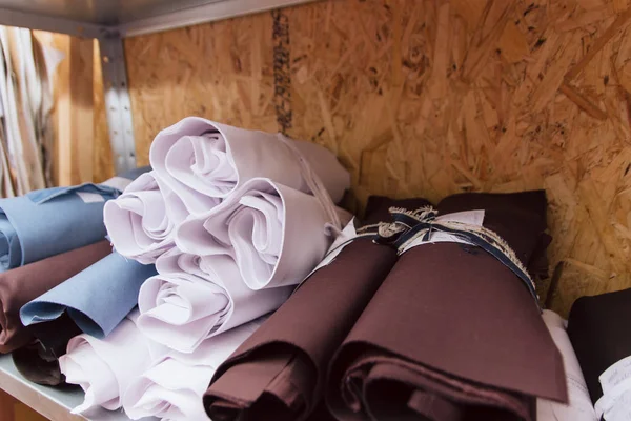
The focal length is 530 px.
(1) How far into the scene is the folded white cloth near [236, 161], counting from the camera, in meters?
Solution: 0.674 meters or so.
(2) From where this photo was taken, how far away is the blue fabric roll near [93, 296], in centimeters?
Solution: The blue fabric roll near [93, 296] sits about 66.6 centimeters away.
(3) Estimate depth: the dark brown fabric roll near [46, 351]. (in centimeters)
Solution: The dark brown fabric roll near [46, 351] sits about 70.2 centimeters away.
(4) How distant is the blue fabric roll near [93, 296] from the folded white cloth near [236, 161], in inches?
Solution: About 9.7 inches apart.
